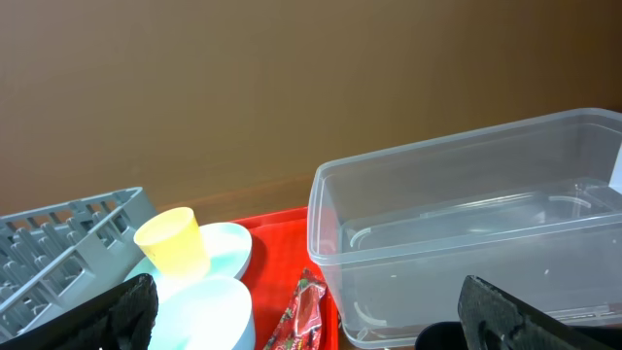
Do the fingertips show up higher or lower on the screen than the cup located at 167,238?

Lower.

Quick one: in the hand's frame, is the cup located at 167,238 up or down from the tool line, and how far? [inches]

5.8 inches down.

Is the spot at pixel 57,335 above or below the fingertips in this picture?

Below.

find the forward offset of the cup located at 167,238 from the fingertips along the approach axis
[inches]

8.9 inches.

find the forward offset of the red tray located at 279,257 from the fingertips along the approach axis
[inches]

10.3 inches.

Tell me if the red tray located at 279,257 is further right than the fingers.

No.

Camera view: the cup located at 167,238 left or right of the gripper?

Left.

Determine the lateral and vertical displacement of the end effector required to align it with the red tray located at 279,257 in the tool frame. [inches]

1.6 inches to the left, 8.0 inches down.

